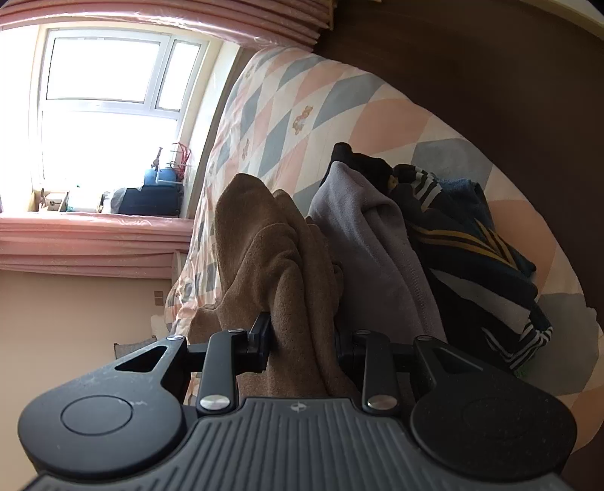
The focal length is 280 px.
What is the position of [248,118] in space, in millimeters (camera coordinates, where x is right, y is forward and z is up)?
(-181, 897, 493)

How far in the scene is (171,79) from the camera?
207.5 centimetres

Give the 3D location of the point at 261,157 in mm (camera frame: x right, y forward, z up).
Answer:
(-113, 789, 295)

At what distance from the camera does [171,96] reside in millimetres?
2203

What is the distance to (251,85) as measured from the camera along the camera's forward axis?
2.947ft

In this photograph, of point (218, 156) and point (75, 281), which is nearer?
point (218, 156)

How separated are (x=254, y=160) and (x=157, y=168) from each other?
196.5cm

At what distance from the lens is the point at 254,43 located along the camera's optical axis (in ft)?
4.632

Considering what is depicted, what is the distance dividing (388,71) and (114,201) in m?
2.434

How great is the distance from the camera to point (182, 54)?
1927mm

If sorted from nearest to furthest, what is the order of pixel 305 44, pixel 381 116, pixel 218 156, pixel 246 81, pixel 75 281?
pixel 381 116 < pixel 246 81 < pixel 218 156 < pixel 305 44 < pixel 75 281

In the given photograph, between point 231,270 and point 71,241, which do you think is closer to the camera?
point 231,270

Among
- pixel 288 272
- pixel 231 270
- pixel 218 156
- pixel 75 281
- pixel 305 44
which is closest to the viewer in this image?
pixel 288 272

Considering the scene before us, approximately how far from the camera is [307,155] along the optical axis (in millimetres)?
581

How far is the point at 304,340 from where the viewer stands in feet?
0.358

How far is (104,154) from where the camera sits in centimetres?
222.2

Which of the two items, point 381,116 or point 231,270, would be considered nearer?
point 231,270

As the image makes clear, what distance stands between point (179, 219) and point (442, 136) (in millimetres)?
2259

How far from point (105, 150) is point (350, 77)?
9.077 ft

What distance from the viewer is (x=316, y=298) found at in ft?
0.396

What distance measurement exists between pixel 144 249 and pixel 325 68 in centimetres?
214.3

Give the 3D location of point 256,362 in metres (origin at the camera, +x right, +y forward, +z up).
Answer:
(-0.015, 0.095, -0.037)

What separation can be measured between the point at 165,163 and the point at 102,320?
157.4 cm
